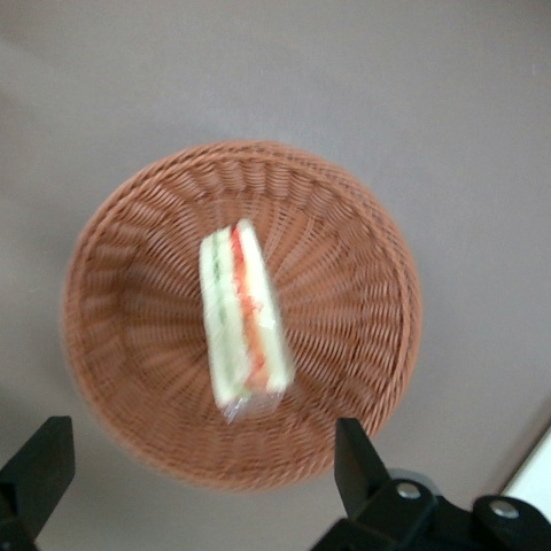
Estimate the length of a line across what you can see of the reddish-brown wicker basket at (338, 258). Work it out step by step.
True span ≈ 29.1 cm
Opposite edges: (101, 421), (380, 207)
Span in the image = √((380 - 101)² + (421 - 207)²) = 352 px
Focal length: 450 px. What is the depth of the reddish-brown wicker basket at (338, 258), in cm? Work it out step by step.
Distance from the camera = focal length · true span / span in the image = 450 · 29.1 / 352 = 37.2 cm
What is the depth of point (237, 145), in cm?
34.0
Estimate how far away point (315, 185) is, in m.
0.353
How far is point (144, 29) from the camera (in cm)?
37.9
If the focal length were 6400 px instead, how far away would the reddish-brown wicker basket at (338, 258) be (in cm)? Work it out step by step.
Distance from the camera = focal length · true span / span in the image = 6400 · 29.1 / 352 = 529.1 cm
